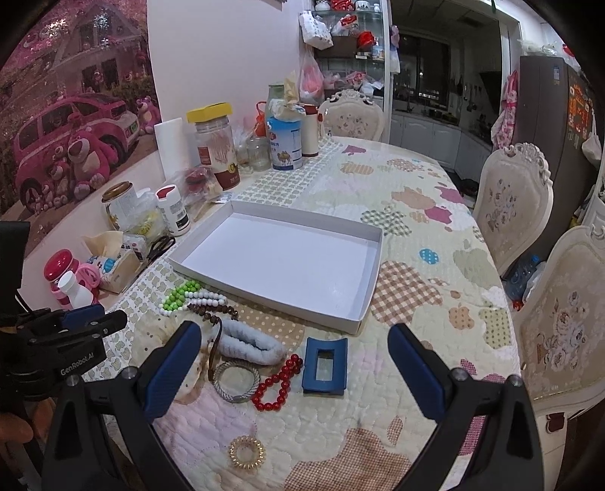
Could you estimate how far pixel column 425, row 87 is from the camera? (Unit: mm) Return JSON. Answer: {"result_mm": 2430}
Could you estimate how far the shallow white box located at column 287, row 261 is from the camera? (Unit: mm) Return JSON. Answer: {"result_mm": 390}
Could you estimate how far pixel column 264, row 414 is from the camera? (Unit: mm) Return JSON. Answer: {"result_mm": 216}
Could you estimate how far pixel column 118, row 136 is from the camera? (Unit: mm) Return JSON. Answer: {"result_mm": 377}
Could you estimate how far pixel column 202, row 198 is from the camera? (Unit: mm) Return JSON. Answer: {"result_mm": 541}
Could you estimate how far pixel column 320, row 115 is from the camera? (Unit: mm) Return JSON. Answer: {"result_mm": 690}
